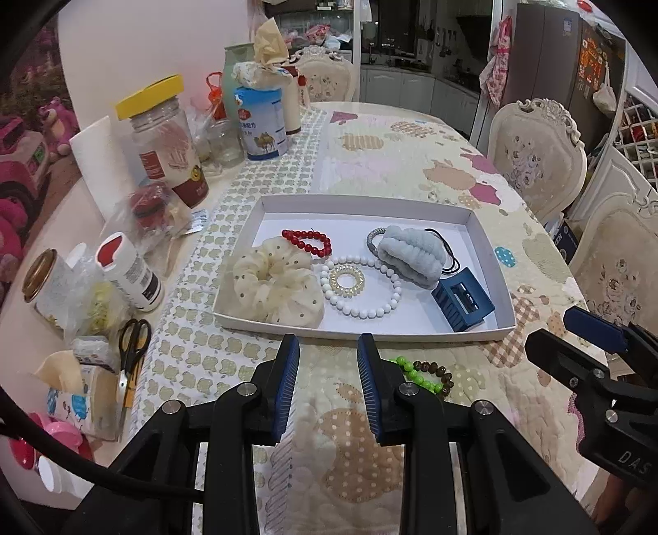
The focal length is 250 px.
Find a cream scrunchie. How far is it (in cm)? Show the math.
Pixel: (275, 281)
Endpoints: (233, 281), (317, 281)
Span in pixels = 317 - 233 = 84 px
Actual span ~ 9.2 cm
Distance = focal length * actual span / span in pixels = 250 * 9.2 / 84 = 27.4 cm
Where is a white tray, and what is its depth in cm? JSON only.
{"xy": [346, 218], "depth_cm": 37.5}
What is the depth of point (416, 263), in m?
0.274
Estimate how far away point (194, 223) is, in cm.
38.5
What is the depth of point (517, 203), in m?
0.421
